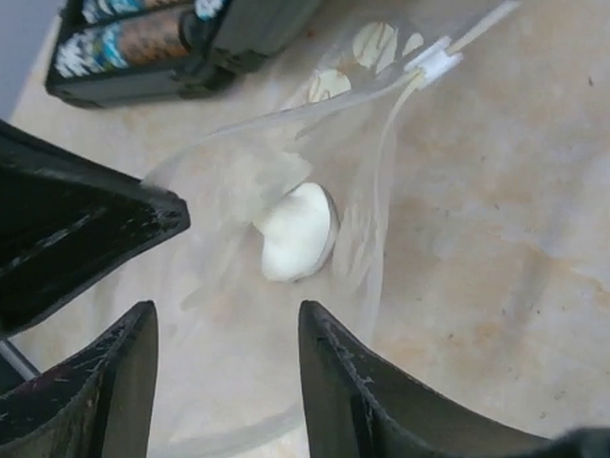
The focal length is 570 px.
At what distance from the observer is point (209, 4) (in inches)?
16.68

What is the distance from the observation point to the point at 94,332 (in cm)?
48.5

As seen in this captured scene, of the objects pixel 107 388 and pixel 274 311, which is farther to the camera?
pixel 274 311

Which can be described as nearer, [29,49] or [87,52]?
[87,52]

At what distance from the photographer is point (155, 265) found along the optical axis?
467 millimetres

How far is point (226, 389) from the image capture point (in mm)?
396

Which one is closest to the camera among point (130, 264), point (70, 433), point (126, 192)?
point (70, 433)

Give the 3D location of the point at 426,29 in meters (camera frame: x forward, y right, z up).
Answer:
(0.396, 0.081, 0.134)

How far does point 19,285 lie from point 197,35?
11.81 inches

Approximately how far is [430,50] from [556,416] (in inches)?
9.20

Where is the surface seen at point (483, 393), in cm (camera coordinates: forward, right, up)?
(32.1, 9.6, -8.9)

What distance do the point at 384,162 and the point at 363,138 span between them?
0.03 m

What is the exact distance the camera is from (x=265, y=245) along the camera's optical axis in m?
0.40

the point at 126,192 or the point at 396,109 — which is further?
the point at 396,109

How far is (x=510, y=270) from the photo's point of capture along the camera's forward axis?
1.084 feet

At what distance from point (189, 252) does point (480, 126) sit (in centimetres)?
23.1

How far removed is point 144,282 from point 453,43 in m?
0.29

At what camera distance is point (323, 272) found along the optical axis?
387mm

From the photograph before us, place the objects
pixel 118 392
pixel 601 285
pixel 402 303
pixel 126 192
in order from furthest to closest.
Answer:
pixel 402 303 > pixel 601 285 > pixel 126 192 > pixel 118 392

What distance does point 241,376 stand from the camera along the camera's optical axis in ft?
1.29

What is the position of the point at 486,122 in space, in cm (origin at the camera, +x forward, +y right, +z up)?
(35.8, 10.8, 6.4)

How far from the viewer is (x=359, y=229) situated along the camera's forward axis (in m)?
0.38

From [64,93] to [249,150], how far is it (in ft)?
0.70
